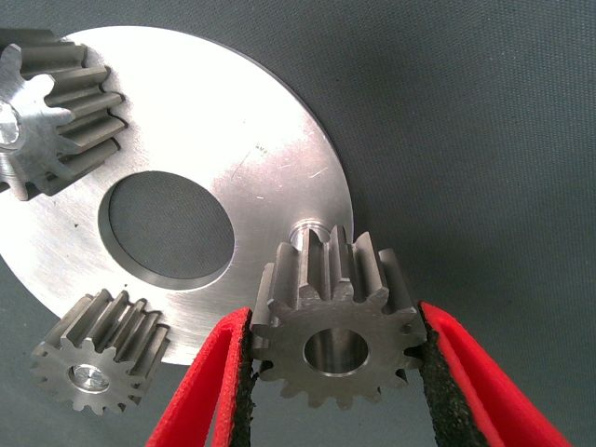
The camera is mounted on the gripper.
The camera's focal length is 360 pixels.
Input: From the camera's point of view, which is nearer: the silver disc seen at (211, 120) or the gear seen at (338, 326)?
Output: the gear
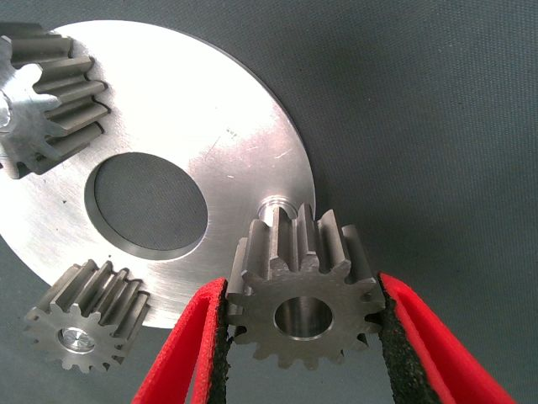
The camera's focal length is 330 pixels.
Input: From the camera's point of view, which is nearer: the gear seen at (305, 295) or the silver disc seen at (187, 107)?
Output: the gear
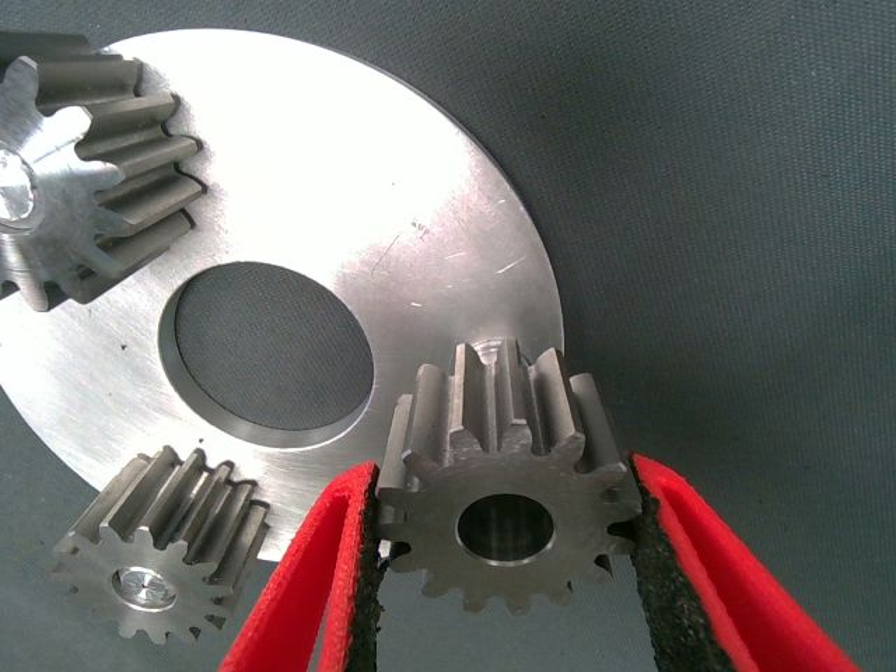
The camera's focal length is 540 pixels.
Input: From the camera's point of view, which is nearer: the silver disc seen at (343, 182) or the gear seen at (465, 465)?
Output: the gear
